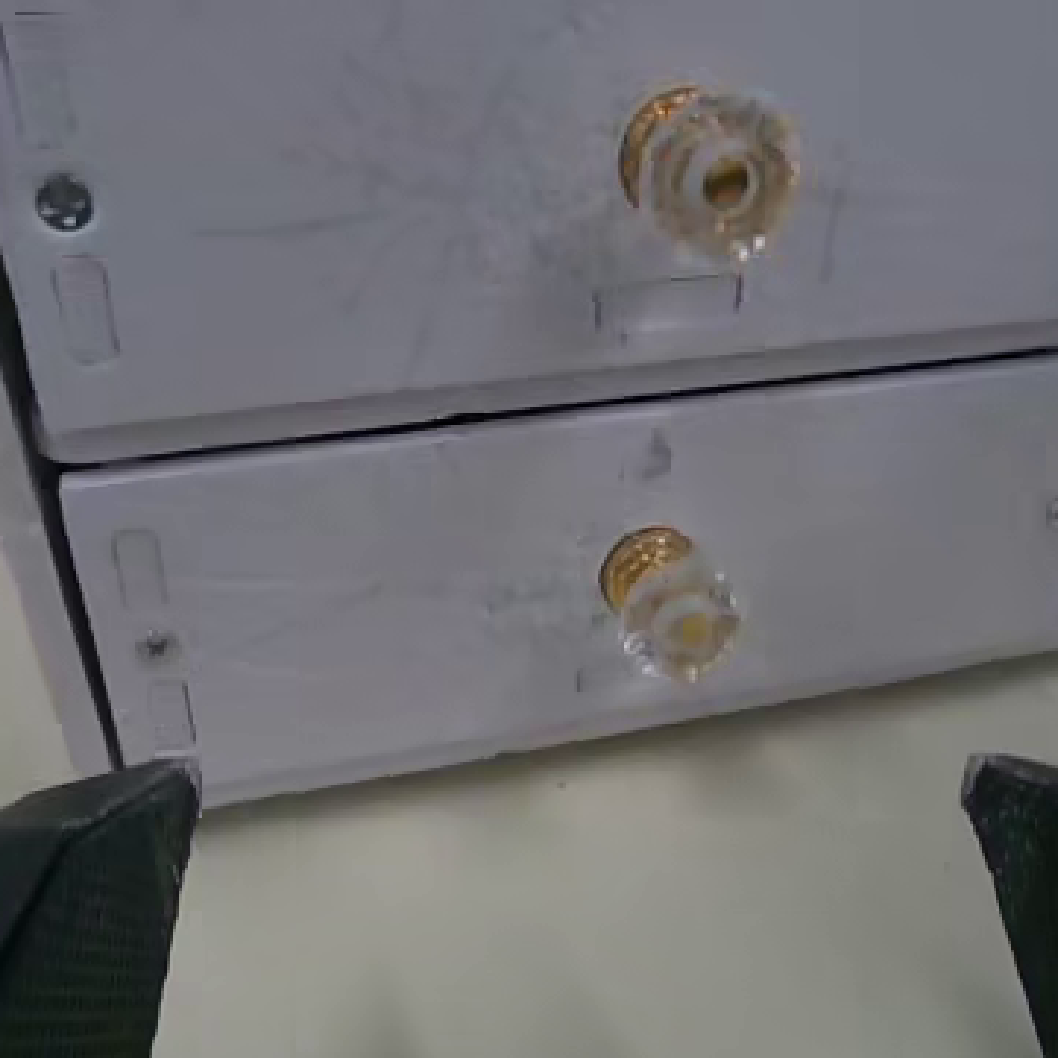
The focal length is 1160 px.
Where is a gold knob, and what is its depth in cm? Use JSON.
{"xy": [707, 162], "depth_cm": 13.3}
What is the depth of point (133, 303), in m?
0.126
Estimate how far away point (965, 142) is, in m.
0.141
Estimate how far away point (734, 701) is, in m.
0.183
